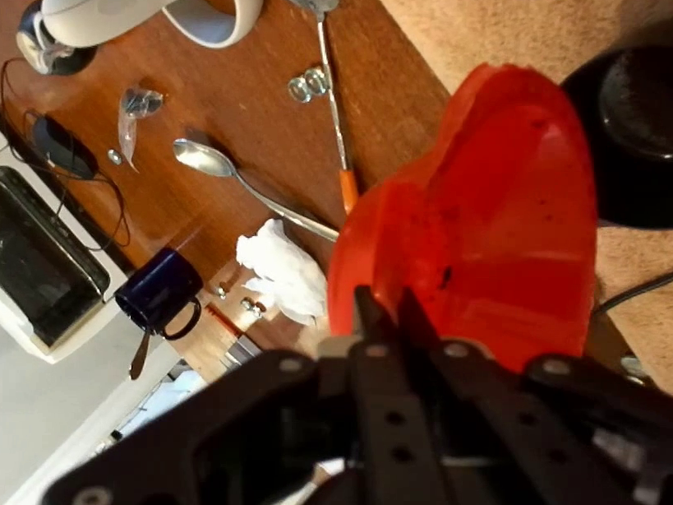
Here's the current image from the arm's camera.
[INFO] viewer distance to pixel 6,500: 167.5 cm
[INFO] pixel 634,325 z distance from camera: 38.2 cm
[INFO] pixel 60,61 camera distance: 52.5 cm
